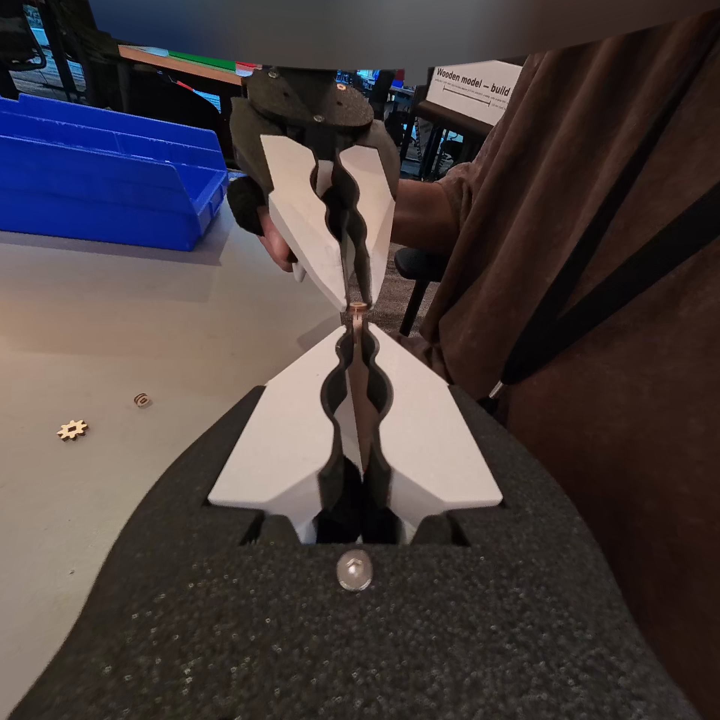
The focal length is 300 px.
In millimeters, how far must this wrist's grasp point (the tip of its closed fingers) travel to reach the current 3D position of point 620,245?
149

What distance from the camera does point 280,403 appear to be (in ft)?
0.294

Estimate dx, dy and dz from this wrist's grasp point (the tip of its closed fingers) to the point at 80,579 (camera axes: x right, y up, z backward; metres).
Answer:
(-0.142, -0.126, -0.001)

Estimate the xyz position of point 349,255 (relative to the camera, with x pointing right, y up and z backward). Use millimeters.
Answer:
(-6, 63, -182)

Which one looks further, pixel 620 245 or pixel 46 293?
pixel 46 293

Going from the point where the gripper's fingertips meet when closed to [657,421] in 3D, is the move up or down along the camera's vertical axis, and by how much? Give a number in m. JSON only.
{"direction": "down", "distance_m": 0.043}

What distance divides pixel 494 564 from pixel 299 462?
44 mm

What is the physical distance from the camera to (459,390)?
96 millimetres

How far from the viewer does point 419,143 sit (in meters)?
3.684

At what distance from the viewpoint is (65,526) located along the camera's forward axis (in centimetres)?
16.8

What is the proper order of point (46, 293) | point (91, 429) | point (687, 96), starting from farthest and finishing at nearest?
point (46, 293)
point (91, 429)
point (687, 96)

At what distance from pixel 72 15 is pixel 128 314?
6.890 feet

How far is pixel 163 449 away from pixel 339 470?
0.616ft

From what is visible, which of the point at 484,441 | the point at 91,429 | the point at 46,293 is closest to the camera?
the point at 484,441

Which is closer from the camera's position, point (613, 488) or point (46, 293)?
point (613, 488)

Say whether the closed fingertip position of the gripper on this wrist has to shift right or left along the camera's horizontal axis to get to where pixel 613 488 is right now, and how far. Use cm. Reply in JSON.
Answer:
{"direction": "right", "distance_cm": 12.9}

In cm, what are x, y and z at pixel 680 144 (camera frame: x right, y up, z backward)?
(15.0, 10.1, -14.2)

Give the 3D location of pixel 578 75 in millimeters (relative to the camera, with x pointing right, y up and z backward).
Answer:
(142, 186, -197)

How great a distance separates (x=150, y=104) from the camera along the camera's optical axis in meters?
1.637

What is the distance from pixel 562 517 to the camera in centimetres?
6.1

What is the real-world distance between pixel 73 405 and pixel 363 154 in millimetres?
261

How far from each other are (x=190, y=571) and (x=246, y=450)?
27 millimetres

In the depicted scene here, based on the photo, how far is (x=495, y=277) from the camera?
0.237 meters

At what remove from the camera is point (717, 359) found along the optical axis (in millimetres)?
123

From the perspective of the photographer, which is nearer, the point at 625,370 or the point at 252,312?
the point at 625,370

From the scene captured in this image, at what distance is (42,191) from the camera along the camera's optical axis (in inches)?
12.80

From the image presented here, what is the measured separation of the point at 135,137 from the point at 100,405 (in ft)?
1.492
